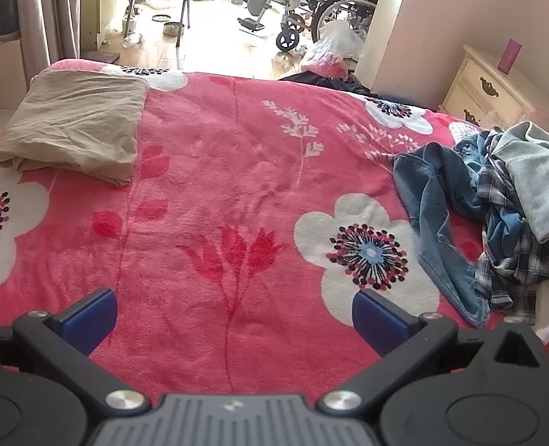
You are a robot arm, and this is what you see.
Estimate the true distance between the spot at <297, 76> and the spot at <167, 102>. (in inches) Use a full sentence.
The segment joining the spot at <297, 76> and the spot at <167, 102> has a length of 50.2 inches.
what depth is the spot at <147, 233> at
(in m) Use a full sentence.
The camera is separated from the spot at <147, 233> by 0.485 metres.
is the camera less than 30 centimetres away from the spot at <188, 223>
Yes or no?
No.
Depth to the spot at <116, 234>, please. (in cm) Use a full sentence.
In camera coordinates, the spot at <116, 234> has a depth of 46.9 centimetres.
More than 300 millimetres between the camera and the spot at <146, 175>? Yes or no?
Yes.
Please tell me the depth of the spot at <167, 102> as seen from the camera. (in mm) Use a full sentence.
The camera sees the spot at <167, 102> at a depth of 681 millimetres.
